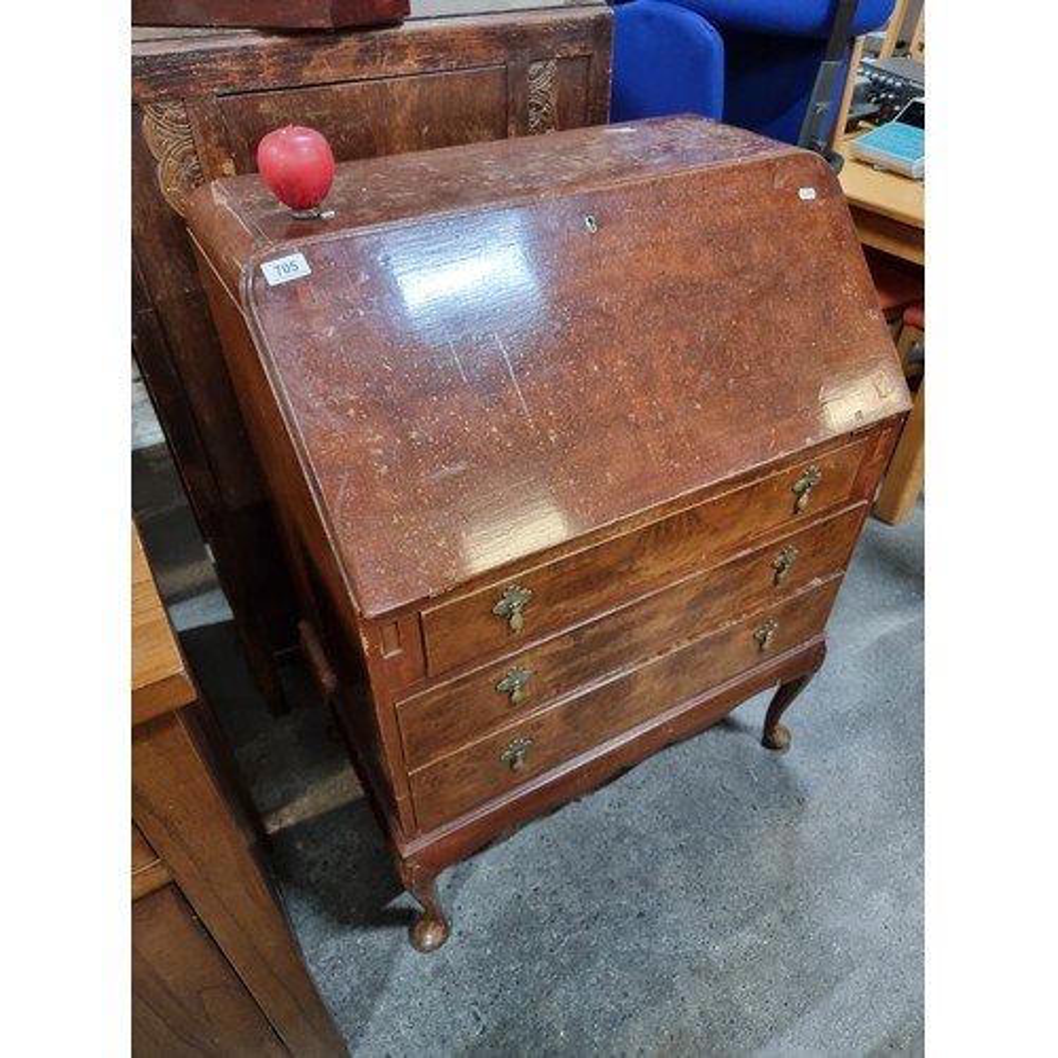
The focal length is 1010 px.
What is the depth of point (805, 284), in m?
1.18
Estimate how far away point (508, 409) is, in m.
1.02
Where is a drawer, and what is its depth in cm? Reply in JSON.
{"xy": [618, 640], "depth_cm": 121.3}
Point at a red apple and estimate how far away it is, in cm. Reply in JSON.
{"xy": [297, 166], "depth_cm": 94.1}
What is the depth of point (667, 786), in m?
1.67
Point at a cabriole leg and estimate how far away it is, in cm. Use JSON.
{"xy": [786, 701], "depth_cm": 161.8}
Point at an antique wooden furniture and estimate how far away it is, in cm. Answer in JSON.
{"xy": [557, 453], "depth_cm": 103.4}
